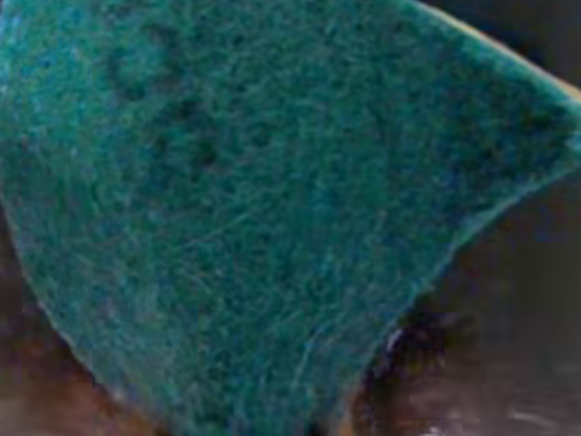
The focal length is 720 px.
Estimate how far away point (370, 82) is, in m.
0.077
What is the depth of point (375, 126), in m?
0.077
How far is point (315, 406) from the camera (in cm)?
7.8
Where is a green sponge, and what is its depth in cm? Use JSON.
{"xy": [269, 135], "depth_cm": 7.7}
